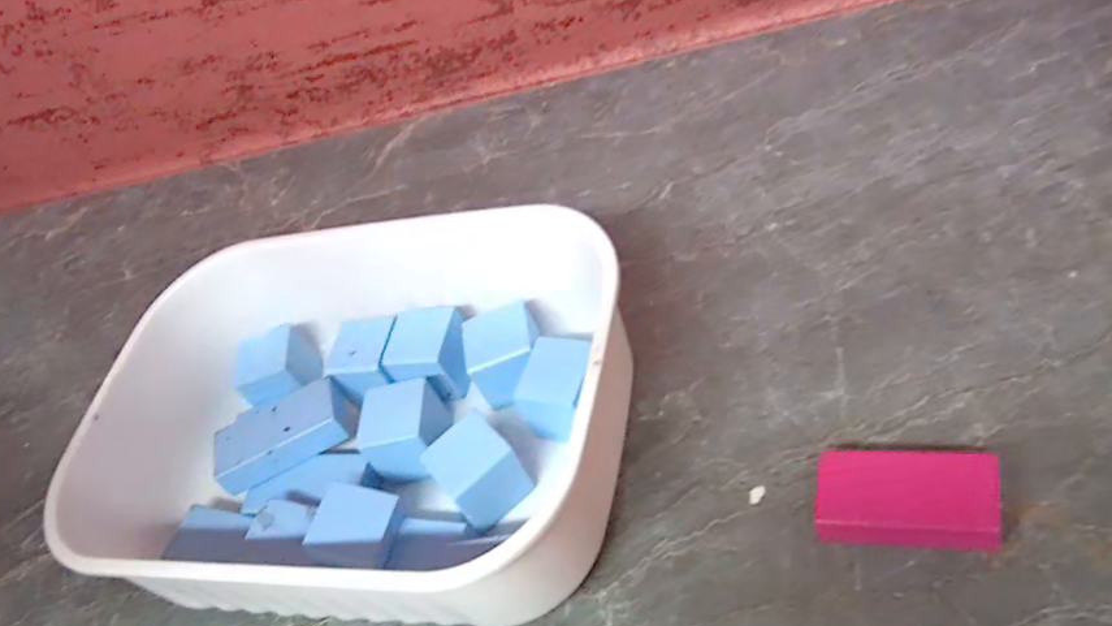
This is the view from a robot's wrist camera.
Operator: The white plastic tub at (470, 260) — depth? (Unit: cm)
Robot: Approx. 39.7 cm.
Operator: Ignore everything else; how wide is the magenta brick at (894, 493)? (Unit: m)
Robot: Approx. 0.032 m.
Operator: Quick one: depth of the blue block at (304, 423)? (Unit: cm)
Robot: Approx. 39.4 cm.
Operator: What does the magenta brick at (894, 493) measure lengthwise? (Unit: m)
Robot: Approx. 0.060 m.
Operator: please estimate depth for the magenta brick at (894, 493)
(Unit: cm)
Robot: Approx. 30.3 cm.
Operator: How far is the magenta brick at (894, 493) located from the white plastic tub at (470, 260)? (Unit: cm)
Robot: Approx. 20.6 cm.
